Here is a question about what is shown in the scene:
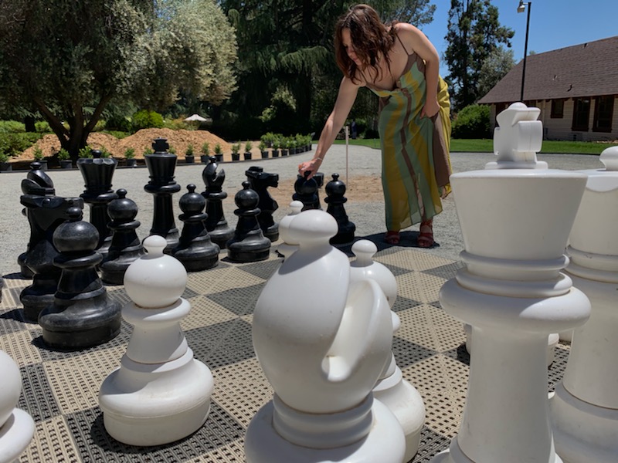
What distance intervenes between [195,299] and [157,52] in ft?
43.1

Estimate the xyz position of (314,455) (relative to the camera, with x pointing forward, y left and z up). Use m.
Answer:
(0.90, -0.01, -0.41)

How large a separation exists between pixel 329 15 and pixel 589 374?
1032 inches

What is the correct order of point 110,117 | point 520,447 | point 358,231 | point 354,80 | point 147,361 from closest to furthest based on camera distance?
point 520,447
point 147,361
point 354,80
point 358,231
point 110,117

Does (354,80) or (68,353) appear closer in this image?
(68,353)

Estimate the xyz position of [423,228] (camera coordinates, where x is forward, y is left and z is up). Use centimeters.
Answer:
(410, -95, 2)

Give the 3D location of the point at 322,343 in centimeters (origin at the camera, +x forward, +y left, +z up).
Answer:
(86, -2, -19)

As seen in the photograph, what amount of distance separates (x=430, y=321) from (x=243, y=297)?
1079 mm

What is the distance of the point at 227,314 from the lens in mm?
2660

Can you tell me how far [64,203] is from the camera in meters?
2.64

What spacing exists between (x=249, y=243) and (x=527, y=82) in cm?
2850

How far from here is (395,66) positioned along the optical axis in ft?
11.6

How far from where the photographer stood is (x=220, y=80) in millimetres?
18062

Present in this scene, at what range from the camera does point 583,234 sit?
50.7 inches

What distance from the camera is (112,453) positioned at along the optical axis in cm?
153

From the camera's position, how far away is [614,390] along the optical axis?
1.26 metres

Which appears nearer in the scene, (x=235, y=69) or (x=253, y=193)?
(x=253, y=193)

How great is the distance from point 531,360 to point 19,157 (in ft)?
58.6

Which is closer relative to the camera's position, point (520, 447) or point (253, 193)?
point (520, 447)

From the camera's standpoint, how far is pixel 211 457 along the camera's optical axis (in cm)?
151

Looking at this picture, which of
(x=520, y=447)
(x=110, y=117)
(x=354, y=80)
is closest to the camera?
(x=520, y=447)

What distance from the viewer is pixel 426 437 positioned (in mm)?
1582

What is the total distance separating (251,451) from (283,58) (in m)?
24.9
